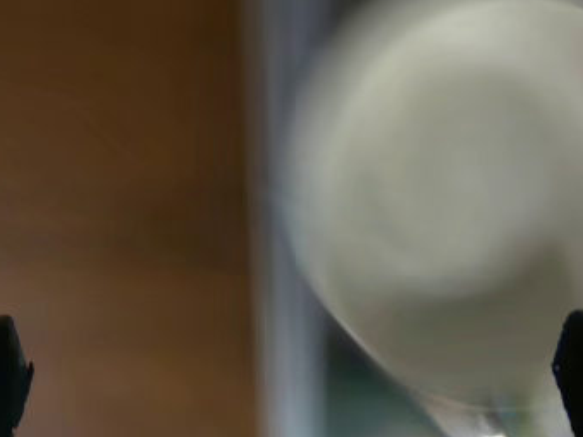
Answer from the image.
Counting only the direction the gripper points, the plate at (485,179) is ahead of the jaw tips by 20.6 centimeters.
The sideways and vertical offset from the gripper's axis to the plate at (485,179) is 10.7 centimeters to the right and 8.5 centimeters down.
